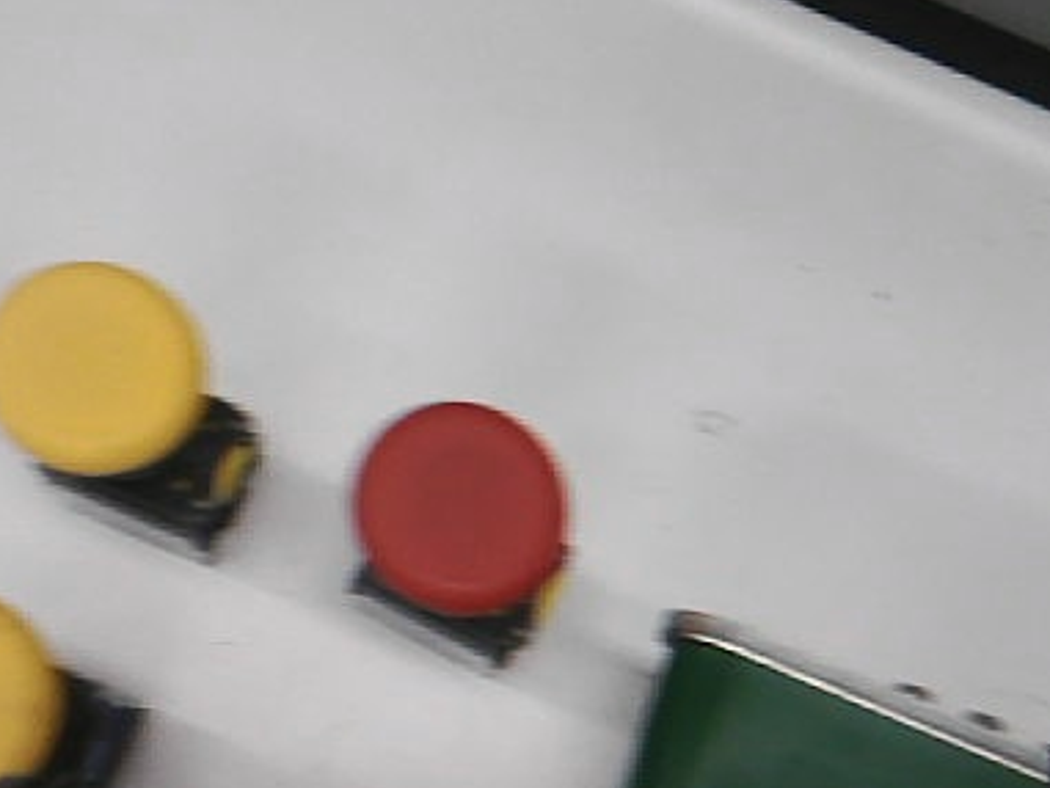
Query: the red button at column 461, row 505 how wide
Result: 1.4 inches
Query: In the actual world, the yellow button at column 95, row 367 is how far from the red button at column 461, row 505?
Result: 2.6 inches
